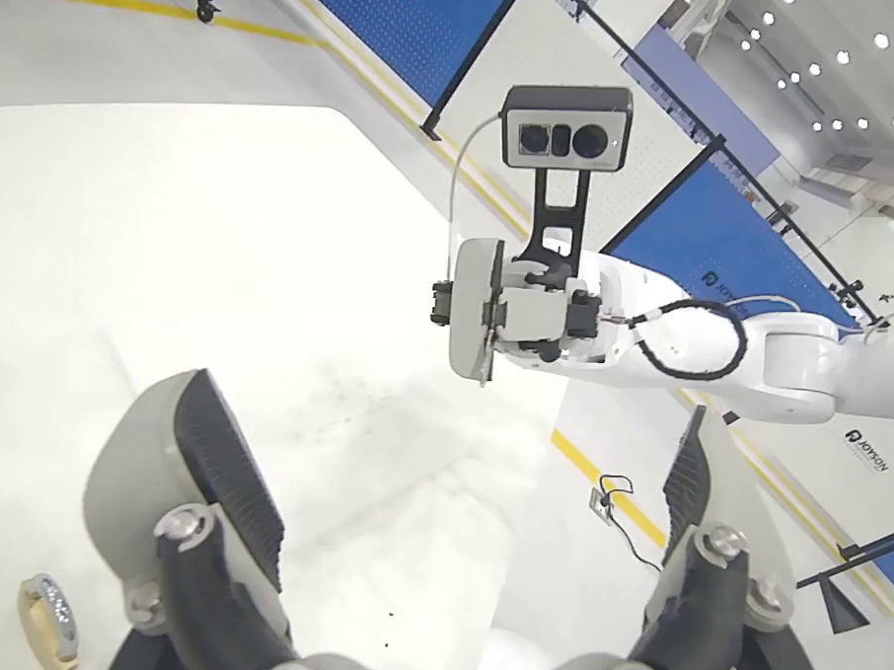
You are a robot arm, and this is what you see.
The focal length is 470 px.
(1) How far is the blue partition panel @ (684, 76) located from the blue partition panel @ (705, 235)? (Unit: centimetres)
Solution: 193.9
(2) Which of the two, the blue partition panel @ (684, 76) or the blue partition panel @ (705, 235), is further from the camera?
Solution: blue partition panel @ (684, 76)
